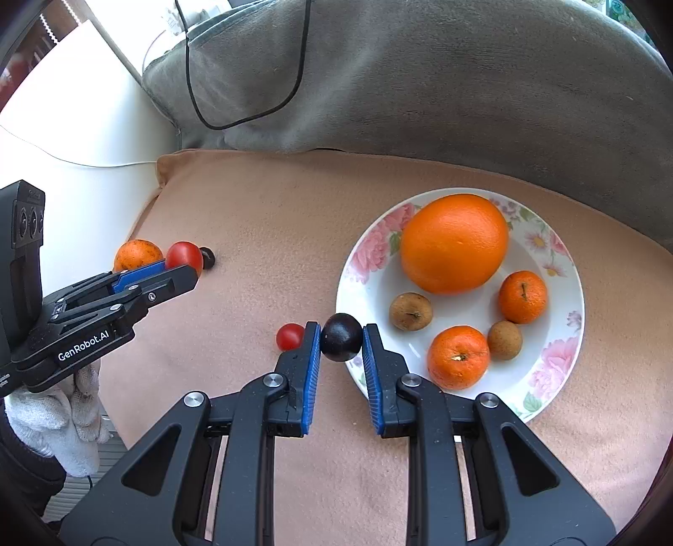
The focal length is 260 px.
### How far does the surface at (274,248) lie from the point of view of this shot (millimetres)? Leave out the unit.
248

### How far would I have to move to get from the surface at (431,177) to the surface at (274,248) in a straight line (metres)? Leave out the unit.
0.165

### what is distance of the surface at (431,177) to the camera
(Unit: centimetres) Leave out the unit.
22.2

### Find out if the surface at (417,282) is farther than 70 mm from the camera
Yes.

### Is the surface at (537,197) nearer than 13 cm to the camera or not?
No.

